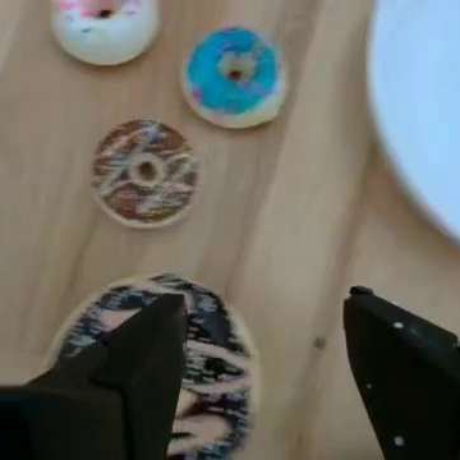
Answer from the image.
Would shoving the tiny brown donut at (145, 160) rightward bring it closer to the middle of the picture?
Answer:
yes
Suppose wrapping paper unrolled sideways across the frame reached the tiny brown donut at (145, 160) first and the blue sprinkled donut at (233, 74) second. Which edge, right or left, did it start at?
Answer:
left
